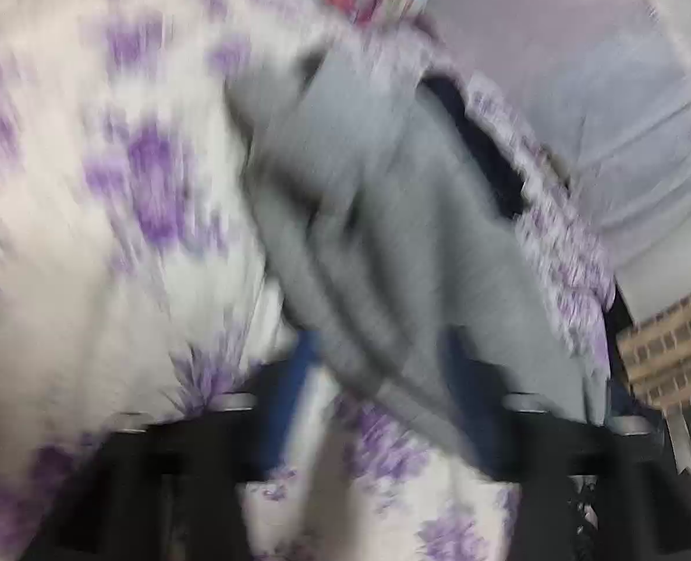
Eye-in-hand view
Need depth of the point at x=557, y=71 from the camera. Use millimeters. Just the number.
608
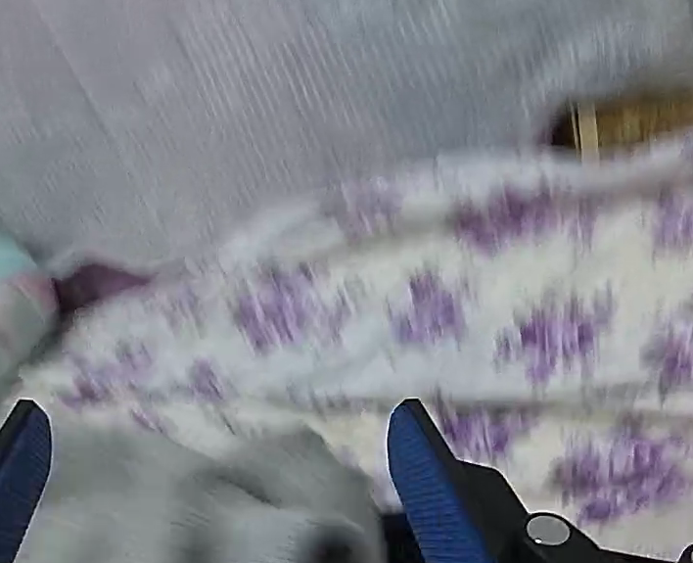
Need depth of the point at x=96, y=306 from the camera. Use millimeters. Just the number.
548
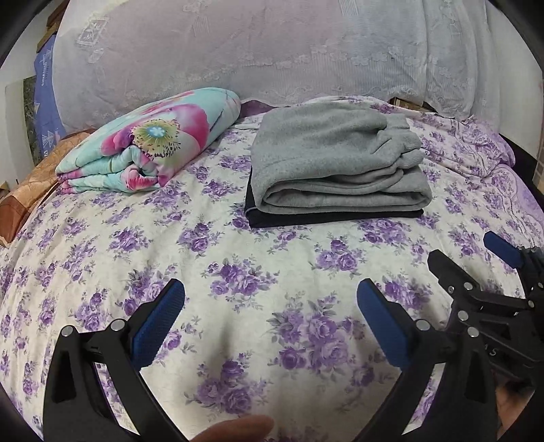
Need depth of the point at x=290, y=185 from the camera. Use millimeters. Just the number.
219
